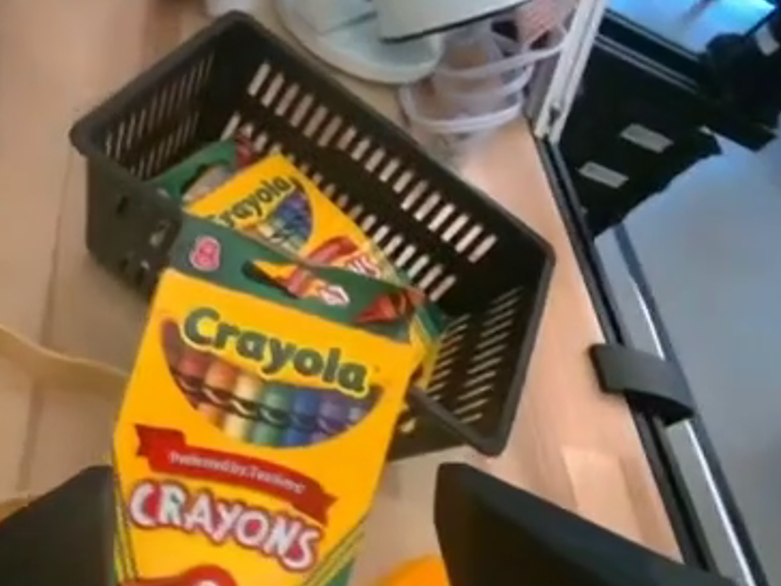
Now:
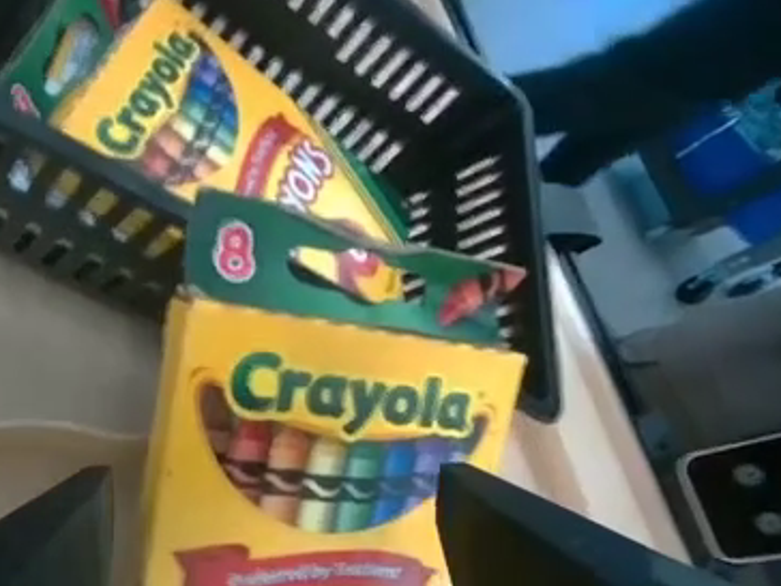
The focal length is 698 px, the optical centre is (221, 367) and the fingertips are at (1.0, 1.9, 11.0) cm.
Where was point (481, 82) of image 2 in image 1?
[512, 233]
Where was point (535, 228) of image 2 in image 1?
[528, 332]
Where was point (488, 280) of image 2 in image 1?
[397, 298]
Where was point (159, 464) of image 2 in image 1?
[134, 365]
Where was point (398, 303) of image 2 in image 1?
[318, 300]
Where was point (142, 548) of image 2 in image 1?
[116, 417]
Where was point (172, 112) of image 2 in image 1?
[260, 219]
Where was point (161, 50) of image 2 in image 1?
[266, 184]
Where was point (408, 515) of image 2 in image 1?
[313, 447]
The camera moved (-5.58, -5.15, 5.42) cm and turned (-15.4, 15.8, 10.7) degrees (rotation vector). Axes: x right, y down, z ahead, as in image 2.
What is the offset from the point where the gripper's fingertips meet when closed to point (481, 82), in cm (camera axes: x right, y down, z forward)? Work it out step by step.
Match in image 1: (512, 233)
Lens distortion: small
Without the rotation = (512, 233) rotated by (15.4, -15.8, -10.7) degrees = (274, 3)
Parallax in x = 274 - 481 = -207 px
Pixels from centre = 274 - 221 = 53 px
Depth = (focal length × move right - pixels from centre × move ahead) / parallax = (698 × (-5.58) - 53 × 5.42) / (-207) = (-3894.84 - 287.26) / (-207) = -4182.1 / (-207) = 20.2 cm
Right of the camera = (x - centre x) × depth / focal length = (481 - 221) × 20.2 / 698 = 7.5 cm
Down from the camera = (y - centre y) × depth / focal length = (82 - 367) × 20.2 / 698 = -8.2 cm
Offset = (right, down, depth) - fingertips = (7.5, -8.2, 20.2) - (1.0, 1.9, 11.0) = (6.5, -10.1, 9.2) cm
Between the fingers? no
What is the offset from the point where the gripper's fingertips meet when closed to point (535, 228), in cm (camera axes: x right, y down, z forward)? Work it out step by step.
Match in image 1: (528, 332)
Lens distortion: small
Without the rotation = (528, 332) rotated by (15.4, -15.8, -10.7) degrees = (301, 108)
Parallax in x = 301 - 535 = -234 px
Pixels from centre = 301 - 221 = 80 px
Depth = (focal length × move right - pixels from centre × move ahead) / parallax = (698 × (-5.58) - 80 × 5.42) / (-234) = (-3894.84 - 433.6) / (-234) = -4328.44 / (-234) = 18.5 cm
Right of the camera = (x - centre x) × depth / focal length = (535 - 221) × 18.5 / 698 = 8.3 cm
Down from the camera = (y - centre y) × depth / focal length = (228 - 367) × 18.5 / 698 = -3.7 cm
Offset = (right, down, depth) - fingertips = (8.3, -3.7, 18.5) - (1.0, 1.9, 11.0) = (7.3, -5.6, 7.5) cm
Between the fingers? no
